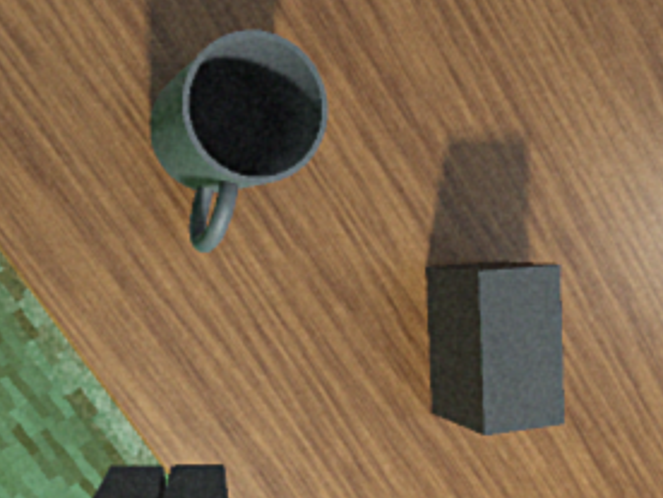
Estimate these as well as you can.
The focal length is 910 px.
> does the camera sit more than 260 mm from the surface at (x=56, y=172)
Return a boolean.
True
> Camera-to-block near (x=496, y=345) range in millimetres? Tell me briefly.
The camera is 535 mm from the block near (x=496, y=345).
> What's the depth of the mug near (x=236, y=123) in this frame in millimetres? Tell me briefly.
Close to 549 mm.
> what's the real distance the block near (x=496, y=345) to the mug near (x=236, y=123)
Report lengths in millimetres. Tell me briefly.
Around 202 mm, point to point.
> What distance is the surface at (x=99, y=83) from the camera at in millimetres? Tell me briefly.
That's 526 mm.
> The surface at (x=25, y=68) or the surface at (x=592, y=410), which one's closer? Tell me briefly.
The surface at (x=25, y=68), by the look of it.
